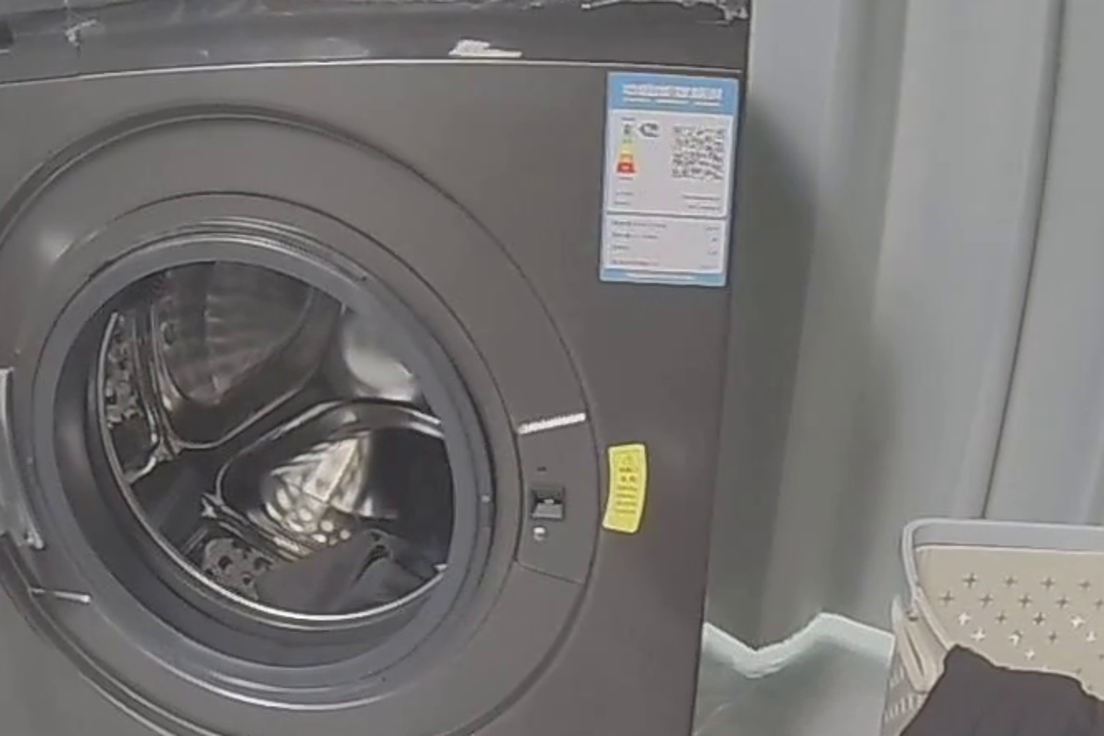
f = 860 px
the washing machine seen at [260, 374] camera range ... 82.0 cm
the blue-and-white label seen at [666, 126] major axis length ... 11.0 cm
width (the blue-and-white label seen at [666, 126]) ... 6.7 cm
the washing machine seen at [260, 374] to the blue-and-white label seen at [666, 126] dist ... 55.1 cm
